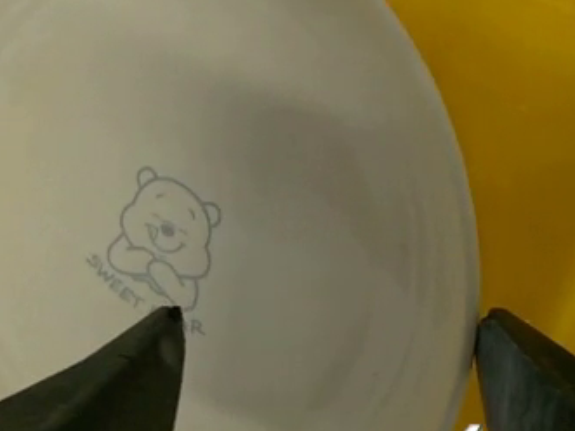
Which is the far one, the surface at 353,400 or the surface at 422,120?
the surface at 353,400
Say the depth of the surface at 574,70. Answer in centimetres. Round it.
16 cm
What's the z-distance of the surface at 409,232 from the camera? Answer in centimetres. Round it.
17 cm
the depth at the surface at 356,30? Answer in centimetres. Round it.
16 cm
